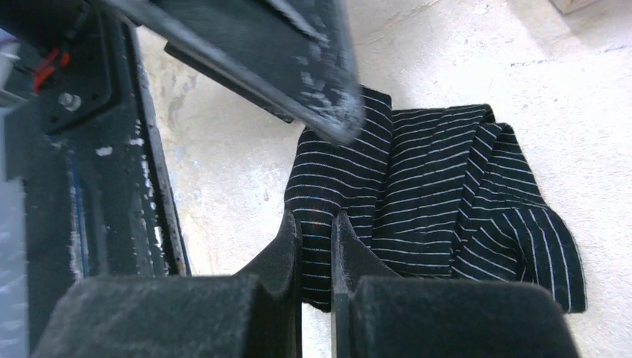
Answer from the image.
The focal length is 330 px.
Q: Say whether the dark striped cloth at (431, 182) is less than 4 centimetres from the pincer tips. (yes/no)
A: no
